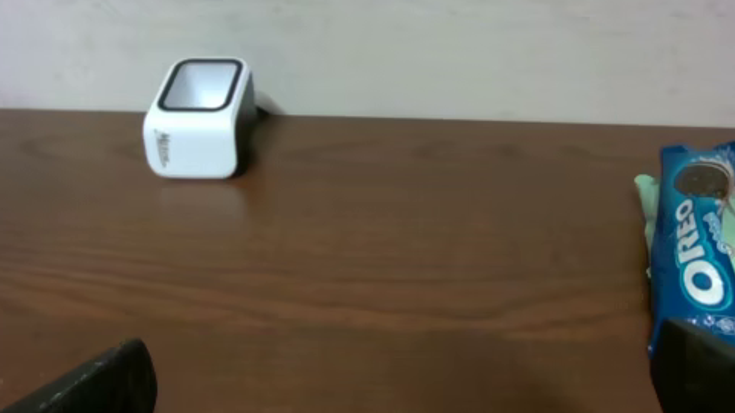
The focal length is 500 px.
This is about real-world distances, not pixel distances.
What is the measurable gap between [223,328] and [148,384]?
0.797 ft

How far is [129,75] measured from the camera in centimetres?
60.1

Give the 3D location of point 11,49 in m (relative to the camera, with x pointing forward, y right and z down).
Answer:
(0.598, -0.422, -0.186)

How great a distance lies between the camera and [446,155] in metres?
0.528

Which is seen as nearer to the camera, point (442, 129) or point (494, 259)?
point (494, 259)

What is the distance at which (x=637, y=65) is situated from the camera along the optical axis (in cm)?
54.9

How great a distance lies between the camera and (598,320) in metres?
0.325

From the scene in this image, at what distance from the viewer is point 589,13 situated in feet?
1.710

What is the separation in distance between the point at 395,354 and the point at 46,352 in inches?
8.46

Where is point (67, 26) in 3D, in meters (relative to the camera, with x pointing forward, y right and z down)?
(0.573, -0.342, -0.206)

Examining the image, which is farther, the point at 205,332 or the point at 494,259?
the point at 494,259

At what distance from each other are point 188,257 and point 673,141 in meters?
0.526

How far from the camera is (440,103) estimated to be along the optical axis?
595 mm

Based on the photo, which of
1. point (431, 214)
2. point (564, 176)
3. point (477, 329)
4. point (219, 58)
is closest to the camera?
point (477, 329)

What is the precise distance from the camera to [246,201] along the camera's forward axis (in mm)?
458

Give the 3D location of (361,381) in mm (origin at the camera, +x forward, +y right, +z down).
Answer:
(292, -3, 102)

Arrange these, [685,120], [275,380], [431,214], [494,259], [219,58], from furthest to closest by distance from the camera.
[685,120] > [219,58] > [431,214] > [494,259] > [275,380]

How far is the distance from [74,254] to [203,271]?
110 mm

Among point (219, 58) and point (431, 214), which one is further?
point (219, 58)

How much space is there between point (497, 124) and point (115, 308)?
44.8 centimetres

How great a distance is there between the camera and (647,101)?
0.572 metres

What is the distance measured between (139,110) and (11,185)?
0.182 meters

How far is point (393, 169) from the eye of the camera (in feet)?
1.663
